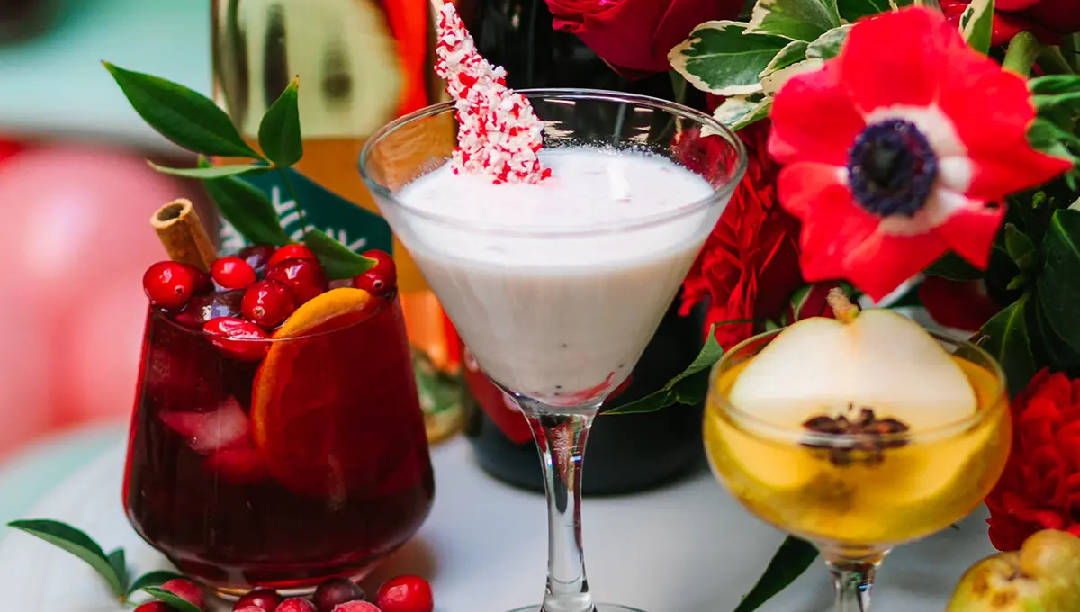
> Is the cinnamon stick @ 184,234's width bigger than 3 centimeters? Yes or no?
No
> gripper aperture needed for the fruit slice @ 336,395 in centimetres? Digits only.
6.3
> Determine the length of the red carnation @ 747,250. (in centimetres) Digits only.
6.7
> depth from camera for the star anise @ 854,436
(in centimetres) Digits only.
47.3
> Depth reading at the fruit slice @ 336,395 in centimetres? Digits only.
58.8
> From where the camera stands, is the cinnamon stick @ 184,234 or the pear slice @ 854,373 closer?
pear slice
